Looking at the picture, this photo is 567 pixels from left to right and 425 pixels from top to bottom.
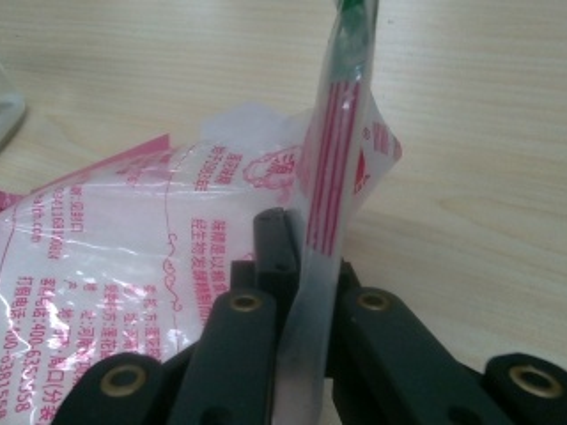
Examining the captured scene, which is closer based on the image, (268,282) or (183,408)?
(183,408)

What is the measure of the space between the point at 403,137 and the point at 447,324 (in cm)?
9.7

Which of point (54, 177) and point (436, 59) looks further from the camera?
point (436, 59)

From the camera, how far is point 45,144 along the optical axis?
0.707ft

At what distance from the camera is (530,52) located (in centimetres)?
23.7

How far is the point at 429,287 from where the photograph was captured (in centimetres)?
14.6

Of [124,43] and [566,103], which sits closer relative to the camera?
[566,103]

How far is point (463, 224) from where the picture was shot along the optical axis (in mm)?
163

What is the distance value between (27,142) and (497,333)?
25.3cm

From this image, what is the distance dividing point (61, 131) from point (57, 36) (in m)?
0.138

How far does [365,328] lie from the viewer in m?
0.064

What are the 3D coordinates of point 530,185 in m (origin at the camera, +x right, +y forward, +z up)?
(0.105, 0.174, 0.012)

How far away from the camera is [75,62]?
0.273 m

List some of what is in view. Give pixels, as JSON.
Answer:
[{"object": "pink bag", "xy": [140, 293]}]

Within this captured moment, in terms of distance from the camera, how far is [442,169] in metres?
0.183

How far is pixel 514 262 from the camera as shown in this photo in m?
0.151

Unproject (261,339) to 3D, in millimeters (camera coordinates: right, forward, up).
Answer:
(-4, 61, -20)
